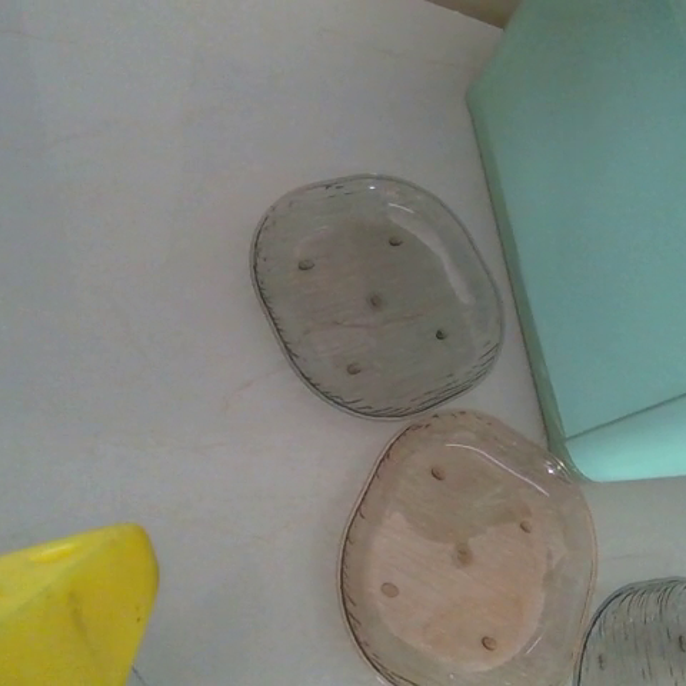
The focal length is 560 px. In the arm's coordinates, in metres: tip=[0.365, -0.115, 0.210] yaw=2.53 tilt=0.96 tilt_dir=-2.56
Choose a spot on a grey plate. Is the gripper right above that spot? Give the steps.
Grey plate: at (376, 292)
Going straight down, the gripper lands at: (236, 579)
Error right in the picture ≈ 0.061 m
Error up in the picture ≈ 0.158 m
Picture right, in the arm's axes = (cos(yaw), sin(yaw)) = (cos(2.53), sin(2.53)) = (-0.819, 0.574)
Picture up, in the arm's axes = (-sin(yaw), cos(yaw)) = (-0.574, -0.819)
Move = error right × picture right + error up × picture up = 0.061 × (-0.819, 0.574) + 0.158 × (-0.574, -0.819) = (-0.141, -0.094) m
New position = tip + move = (0.365, -0.115) + (-0.141, -0.094) = (0.224, -0.209) m
Distance to move = √((-0.141)² + (-0.094)²) = 0.169 m
Lined up (within 0.02 m)? 0.169 ≥ 0.02, so no
